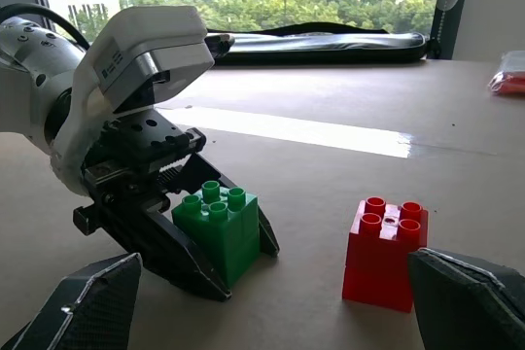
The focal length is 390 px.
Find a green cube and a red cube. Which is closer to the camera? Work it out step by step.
Green cube: at (220, 227), depth: about 18.1 cm
Red cube: at (384, 254), depth: about 16.0 cm
Depths: 16.0 < 18.1
Closer to the camera: red cube
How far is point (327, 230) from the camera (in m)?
0.226
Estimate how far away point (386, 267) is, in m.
0.163
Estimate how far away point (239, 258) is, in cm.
19.7
